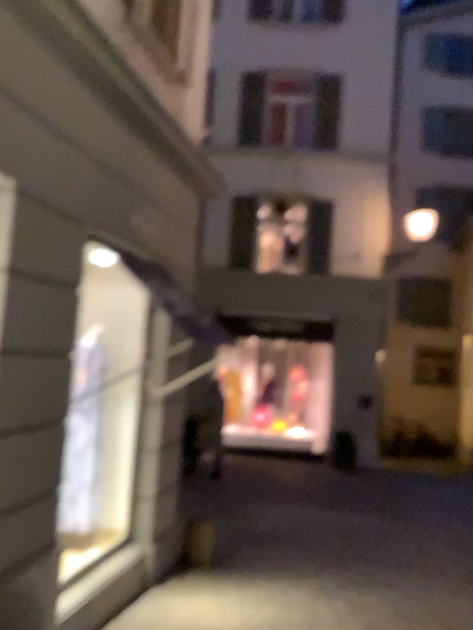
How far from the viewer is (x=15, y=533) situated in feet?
14.1

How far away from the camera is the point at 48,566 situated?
14.8 feet

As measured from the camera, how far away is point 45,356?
443 cm

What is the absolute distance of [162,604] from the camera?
4.94 meters

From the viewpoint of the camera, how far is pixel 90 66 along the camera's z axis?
15.4 ft

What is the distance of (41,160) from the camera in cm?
424

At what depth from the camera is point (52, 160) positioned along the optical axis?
4377mm

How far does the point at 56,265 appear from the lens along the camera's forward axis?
4541 mm

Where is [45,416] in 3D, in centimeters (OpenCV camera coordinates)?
(-102, 54, 446)

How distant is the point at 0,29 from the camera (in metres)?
3.61
